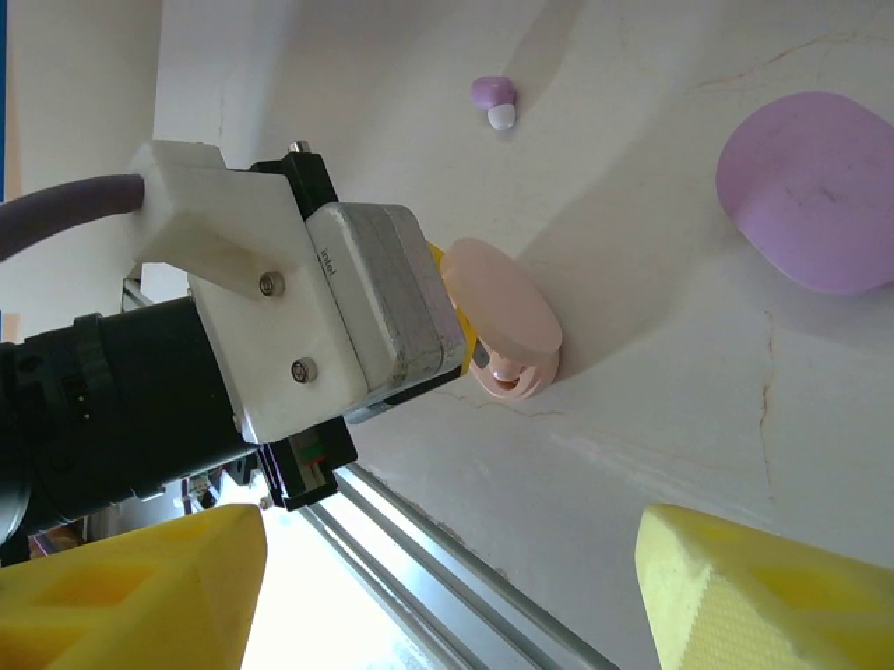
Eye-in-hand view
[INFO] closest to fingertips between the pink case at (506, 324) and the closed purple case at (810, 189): The pink case.
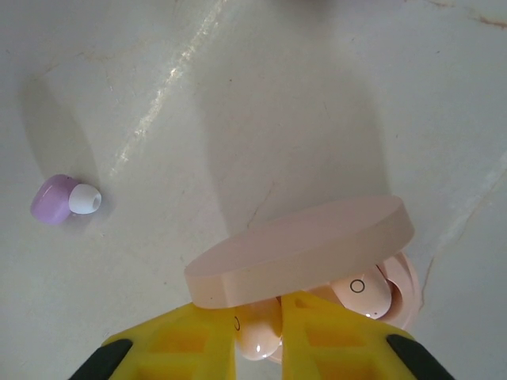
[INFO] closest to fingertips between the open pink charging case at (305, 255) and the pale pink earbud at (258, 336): The pale pink earbud.
